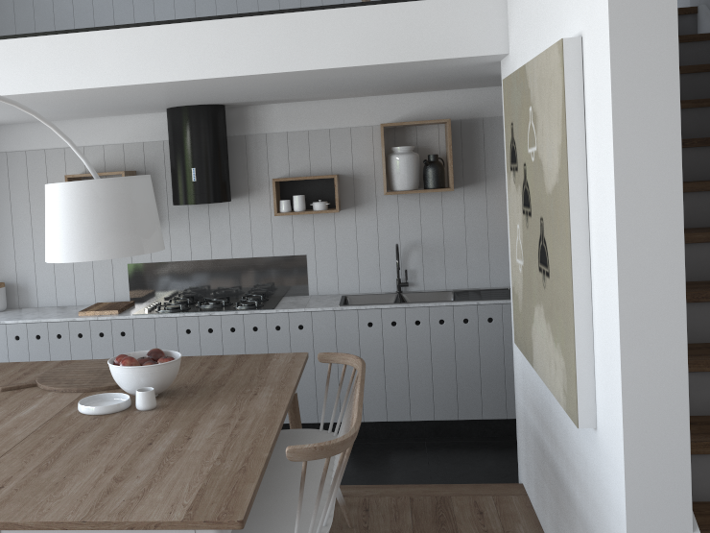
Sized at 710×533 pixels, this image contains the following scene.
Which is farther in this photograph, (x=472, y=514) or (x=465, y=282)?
(x=465, y=282)

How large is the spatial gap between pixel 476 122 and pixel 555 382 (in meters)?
3.20

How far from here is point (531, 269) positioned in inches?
138

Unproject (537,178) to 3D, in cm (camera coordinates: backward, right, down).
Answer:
(-322, 67, -33)

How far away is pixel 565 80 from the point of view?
267cm

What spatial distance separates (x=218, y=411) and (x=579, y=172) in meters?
1.60

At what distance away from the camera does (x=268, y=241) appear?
20.2 feet

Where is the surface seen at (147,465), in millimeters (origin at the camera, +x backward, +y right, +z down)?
(-2713, -668, 642)

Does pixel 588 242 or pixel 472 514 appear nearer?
pixel 588 242

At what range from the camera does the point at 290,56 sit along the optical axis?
4.12 metres

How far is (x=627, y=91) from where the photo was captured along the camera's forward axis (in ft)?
7.79

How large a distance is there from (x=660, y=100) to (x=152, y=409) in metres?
2.16

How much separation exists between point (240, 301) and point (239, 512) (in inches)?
142

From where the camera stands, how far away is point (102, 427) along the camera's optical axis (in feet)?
10.3

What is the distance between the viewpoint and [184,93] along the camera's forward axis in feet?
15.8

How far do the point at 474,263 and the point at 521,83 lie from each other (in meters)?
2.78

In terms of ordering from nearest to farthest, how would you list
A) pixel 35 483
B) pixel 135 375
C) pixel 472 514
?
pixel 35 483 → pixel 135 375 → pixel 472 514

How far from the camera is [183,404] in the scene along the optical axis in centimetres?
341

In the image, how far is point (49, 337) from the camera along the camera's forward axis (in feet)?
18.7

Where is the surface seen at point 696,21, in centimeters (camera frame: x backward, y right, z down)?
(-502, 192, -140)

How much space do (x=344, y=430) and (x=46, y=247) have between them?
140 centimetres

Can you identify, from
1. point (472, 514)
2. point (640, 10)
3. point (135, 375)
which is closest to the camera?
point (640, 10)

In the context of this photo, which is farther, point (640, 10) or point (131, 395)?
point (131, 395)
